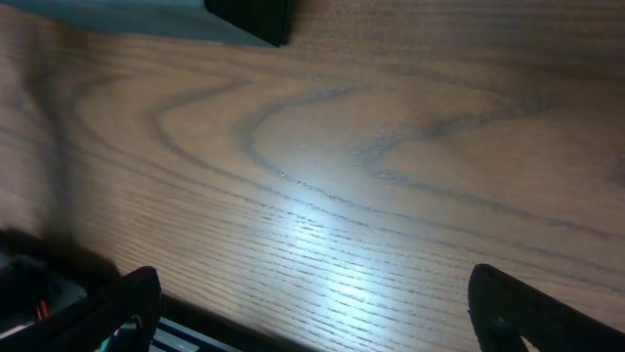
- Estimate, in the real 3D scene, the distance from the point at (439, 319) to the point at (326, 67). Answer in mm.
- about 182 millimetres
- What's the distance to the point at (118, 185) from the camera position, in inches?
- about 12.0 inches
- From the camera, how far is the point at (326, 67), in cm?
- about 21.3 centimetres
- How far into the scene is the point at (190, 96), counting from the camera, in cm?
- about 25.8 centimetres
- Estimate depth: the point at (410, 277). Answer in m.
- about 0.209 metres
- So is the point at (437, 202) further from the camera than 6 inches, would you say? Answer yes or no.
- yes
